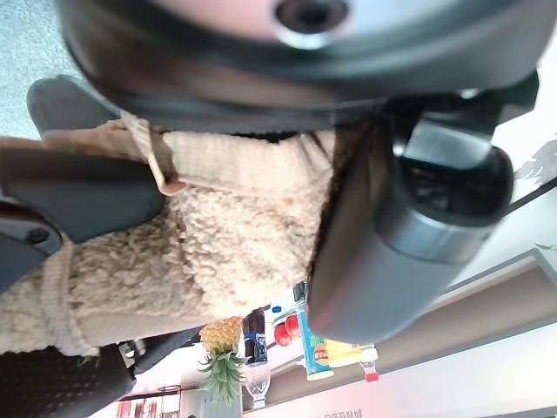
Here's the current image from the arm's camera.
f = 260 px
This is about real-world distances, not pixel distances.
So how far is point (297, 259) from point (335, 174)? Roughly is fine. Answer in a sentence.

Between point (297, 259) and point (335, 174), the distance is 0.03 m.

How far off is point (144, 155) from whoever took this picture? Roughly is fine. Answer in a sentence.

The z-distance from the camera to point (144, 155) is 0.09 m.

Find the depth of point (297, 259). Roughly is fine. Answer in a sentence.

The camera sees point (297, 259) at a depth of 0.09 m.

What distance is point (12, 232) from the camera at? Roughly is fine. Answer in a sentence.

Relative to the camera, point (12, 232) sits at a depth of 0.07 m.

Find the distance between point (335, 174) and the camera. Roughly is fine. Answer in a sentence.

The camera depth at point (335, 174) is 0.07 m.

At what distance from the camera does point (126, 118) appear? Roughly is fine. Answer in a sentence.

Point (126, 118) is at a depth of 0.08 m.

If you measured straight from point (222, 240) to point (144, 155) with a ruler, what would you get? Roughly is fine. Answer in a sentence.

Measured point to point, point (222, 240) and point (144, 155) are 0.04 m apart.

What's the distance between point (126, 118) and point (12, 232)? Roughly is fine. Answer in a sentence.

Taking depth into account, point (126, 118) and point (12, 232) are 0.05 m apart.

